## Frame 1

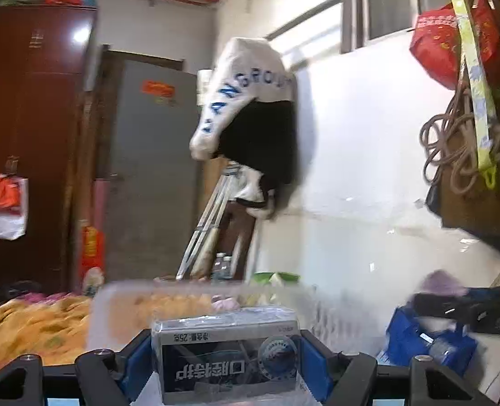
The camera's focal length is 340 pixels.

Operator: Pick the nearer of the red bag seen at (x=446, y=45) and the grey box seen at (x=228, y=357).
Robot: the grey box
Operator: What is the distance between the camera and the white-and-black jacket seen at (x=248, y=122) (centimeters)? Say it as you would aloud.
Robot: one hundred forty-one centimetres
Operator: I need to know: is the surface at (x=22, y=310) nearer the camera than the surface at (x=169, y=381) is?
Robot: no
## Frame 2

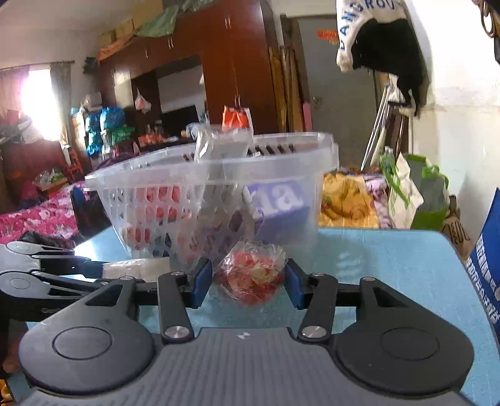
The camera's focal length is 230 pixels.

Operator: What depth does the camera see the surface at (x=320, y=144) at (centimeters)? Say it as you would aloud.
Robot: twenty-seven centimetres
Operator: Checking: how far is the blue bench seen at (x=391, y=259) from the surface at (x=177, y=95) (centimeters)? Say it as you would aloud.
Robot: three hundred thirty-nine centimetres
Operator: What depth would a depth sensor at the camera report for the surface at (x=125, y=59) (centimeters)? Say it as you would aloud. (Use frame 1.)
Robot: two hundred sixty-two centimetres
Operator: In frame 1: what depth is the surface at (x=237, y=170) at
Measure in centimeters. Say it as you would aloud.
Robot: one hundred ninety-one centimetres
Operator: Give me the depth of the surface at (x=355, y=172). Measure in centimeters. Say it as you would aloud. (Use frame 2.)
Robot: one hundred fifty-three centimetres
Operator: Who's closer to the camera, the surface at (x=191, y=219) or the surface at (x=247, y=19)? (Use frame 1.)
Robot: the surface at (x=247, y=19)
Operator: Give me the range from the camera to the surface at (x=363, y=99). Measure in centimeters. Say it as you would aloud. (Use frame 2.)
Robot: two hundred eleven centimetres
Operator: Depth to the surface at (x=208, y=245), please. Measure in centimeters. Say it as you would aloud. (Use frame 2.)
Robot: eighteen centimetres
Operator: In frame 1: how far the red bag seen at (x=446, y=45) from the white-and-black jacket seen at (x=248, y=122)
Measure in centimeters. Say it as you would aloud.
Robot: ninety-one centimetres
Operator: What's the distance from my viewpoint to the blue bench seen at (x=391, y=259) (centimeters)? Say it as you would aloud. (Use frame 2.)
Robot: twenty-two centimetres
